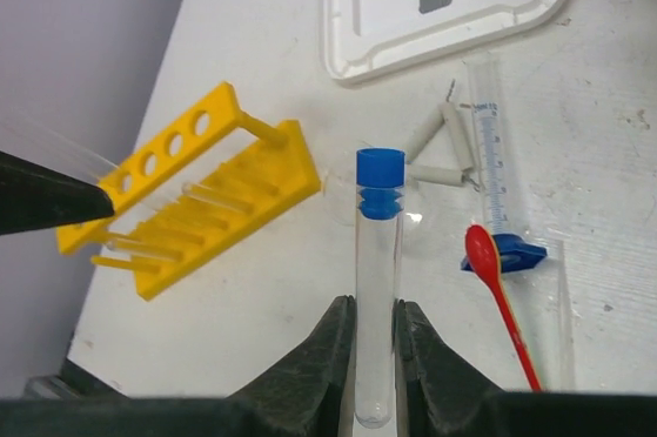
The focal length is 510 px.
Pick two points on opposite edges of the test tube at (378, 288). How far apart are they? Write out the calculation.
Actual size: about 1.1 cm
Edges: (357, 288), (396, 288)
Size in the image = 396 - 357 = 39 px
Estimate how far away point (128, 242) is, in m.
0.48
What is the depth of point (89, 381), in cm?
56.7
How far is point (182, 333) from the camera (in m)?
0.50
